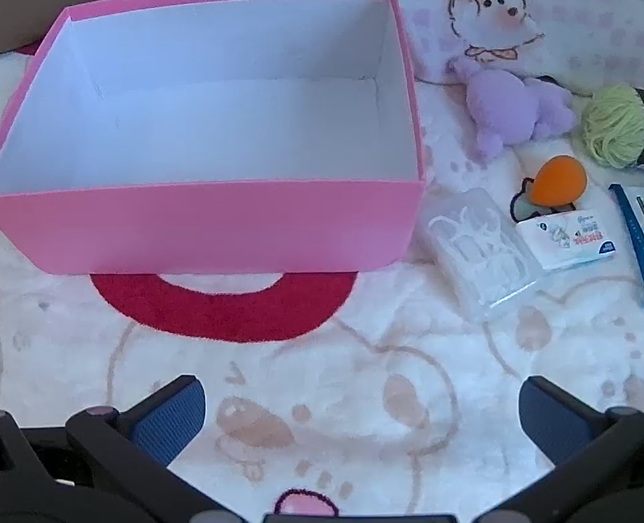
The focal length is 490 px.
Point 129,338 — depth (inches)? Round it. It's roughly 13in from the lens.
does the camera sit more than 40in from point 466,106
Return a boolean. false
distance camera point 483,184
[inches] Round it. Its depth is about 15in.
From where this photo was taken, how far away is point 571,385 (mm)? 308mm.
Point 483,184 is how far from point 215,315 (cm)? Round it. About 24cm apart.
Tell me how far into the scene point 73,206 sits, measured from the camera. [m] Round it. Estimated at 0.27m.
